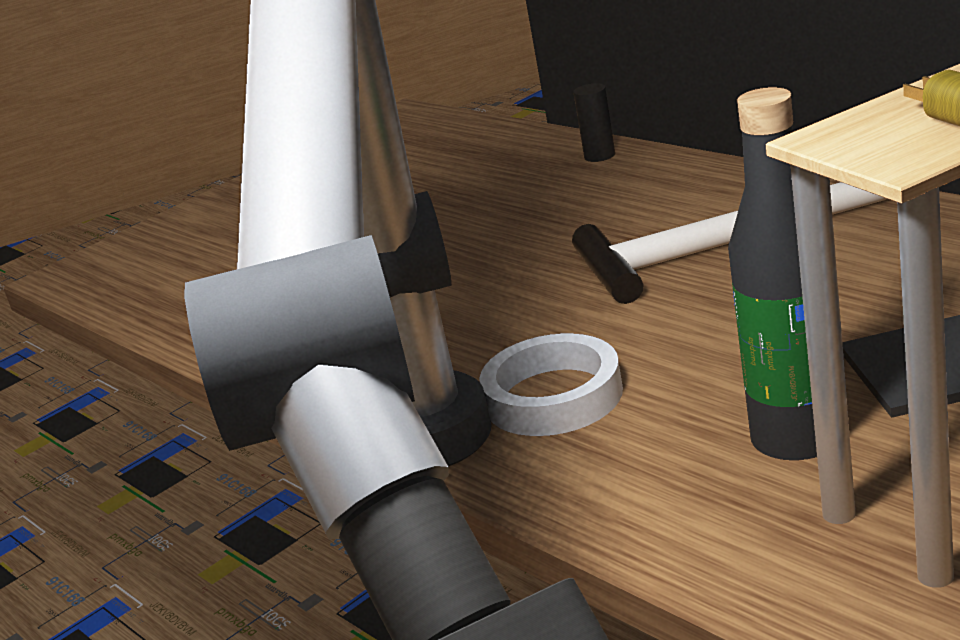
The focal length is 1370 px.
Q: The roll of tape width?
A: 3.8 in
Q: What distance separates the roll of tape from the camera?
A: 36.7 in
